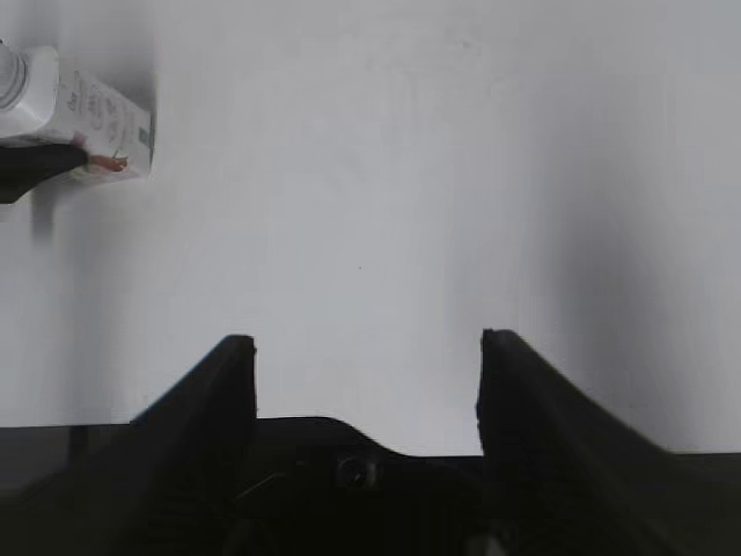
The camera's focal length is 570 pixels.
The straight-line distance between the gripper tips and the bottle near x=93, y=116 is 0.329 meters.
